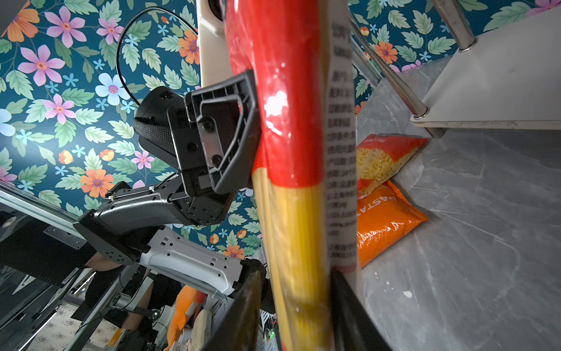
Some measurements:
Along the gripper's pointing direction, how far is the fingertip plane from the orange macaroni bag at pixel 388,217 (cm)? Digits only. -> 21.5
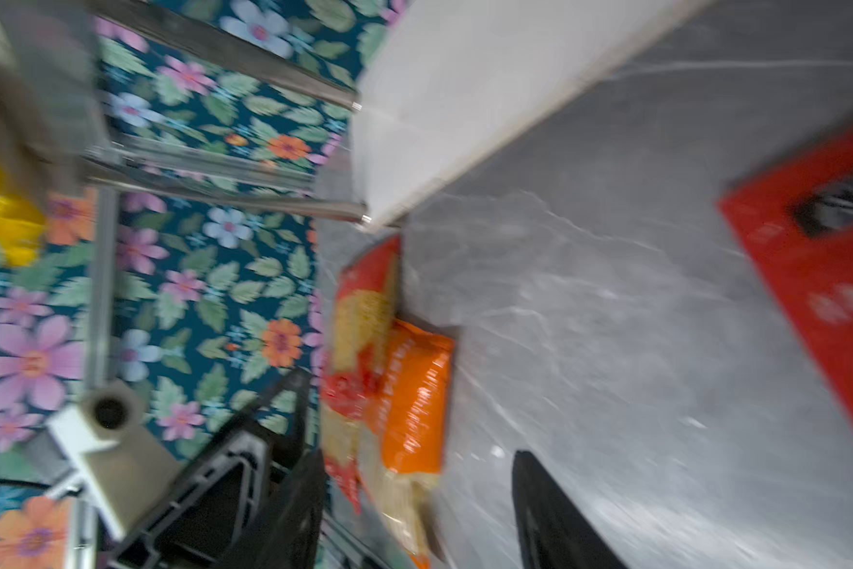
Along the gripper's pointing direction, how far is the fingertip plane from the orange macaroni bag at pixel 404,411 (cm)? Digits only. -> 21.5
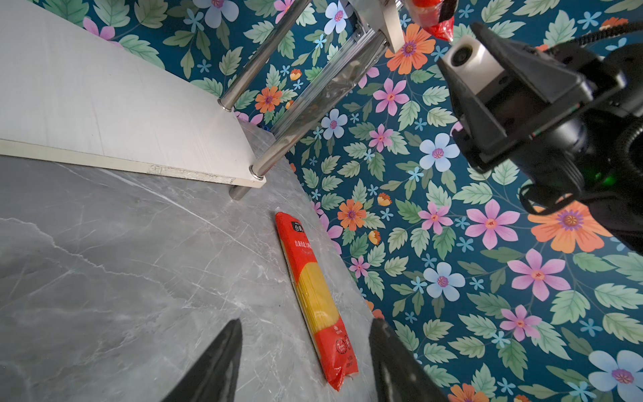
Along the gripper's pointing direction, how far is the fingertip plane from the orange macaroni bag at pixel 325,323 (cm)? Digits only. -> 18.7
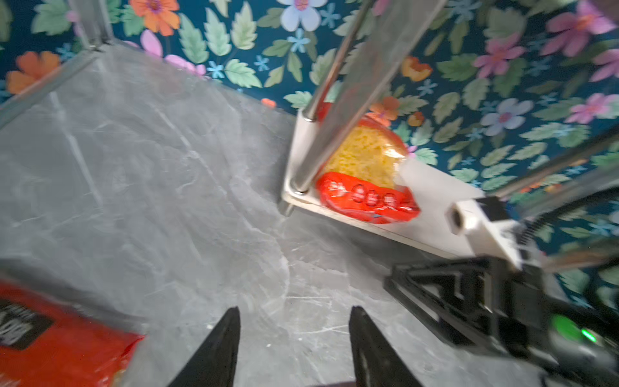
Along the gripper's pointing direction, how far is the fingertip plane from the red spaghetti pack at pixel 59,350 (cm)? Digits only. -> 3.9
